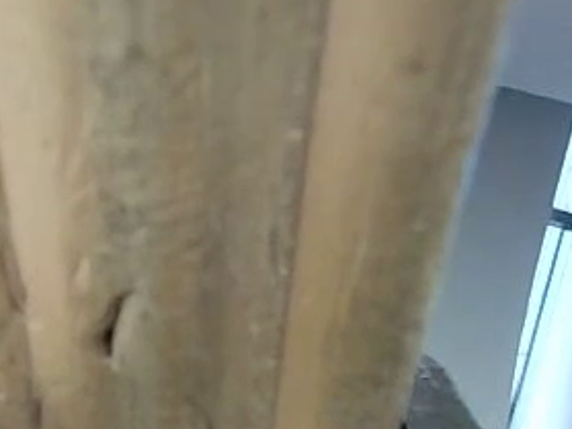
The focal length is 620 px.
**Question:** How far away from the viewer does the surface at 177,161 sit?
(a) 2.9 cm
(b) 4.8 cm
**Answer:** (b) 4.8 cm

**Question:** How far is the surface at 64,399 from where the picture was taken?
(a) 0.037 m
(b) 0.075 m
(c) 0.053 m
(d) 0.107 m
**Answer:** (c) 0.053 m

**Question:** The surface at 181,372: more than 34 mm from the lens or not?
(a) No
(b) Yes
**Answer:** (b) Yes

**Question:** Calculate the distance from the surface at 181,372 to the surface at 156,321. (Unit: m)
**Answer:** 0.005 m

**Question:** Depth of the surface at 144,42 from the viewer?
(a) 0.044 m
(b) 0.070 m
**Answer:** (a) 0.044 m

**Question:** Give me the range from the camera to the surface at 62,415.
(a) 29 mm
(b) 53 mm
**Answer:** (b) 53 mm

